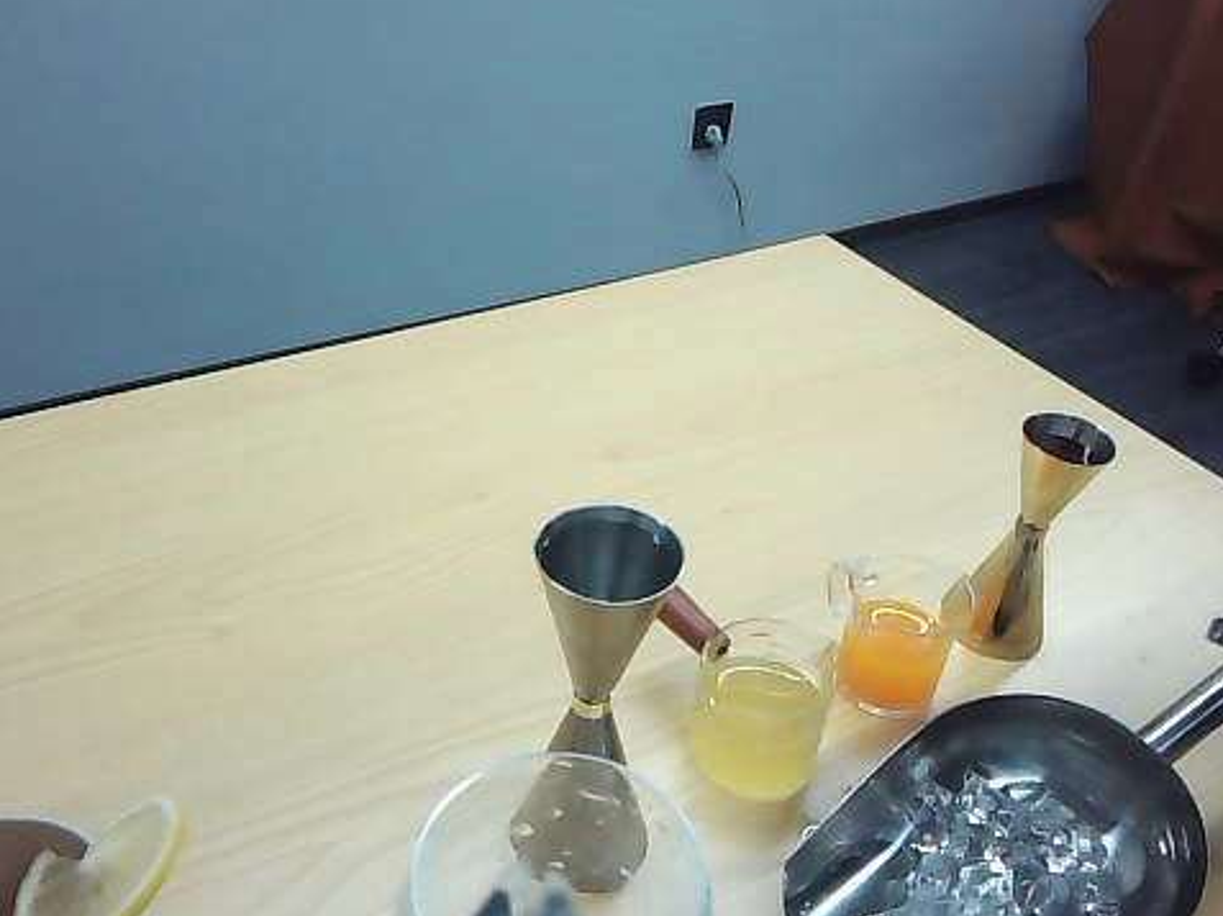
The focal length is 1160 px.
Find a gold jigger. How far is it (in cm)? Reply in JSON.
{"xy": [1065, 447], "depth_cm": 55.4}
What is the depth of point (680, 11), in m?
2.147
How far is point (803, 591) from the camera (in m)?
0.636
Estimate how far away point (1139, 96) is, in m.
2.829
